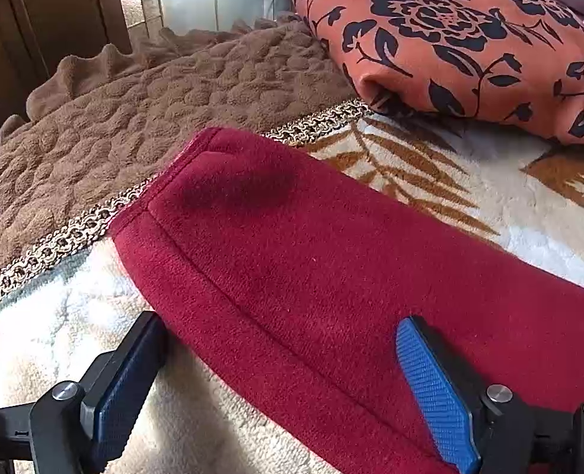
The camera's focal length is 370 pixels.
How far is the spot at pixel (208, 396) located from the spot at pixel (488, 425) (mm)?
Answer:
Approximately 80 mm
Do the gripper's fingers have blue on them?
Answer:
Yes, they do.
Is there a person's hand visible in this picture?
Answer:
No, there is no person's hand in view.
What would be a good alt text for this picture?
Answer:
A gripper with two fingers reaches toward fabric laid out on a soft, patterned surface.
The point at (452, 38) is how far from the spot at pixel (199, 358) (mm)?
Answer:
Approximately 184 mm
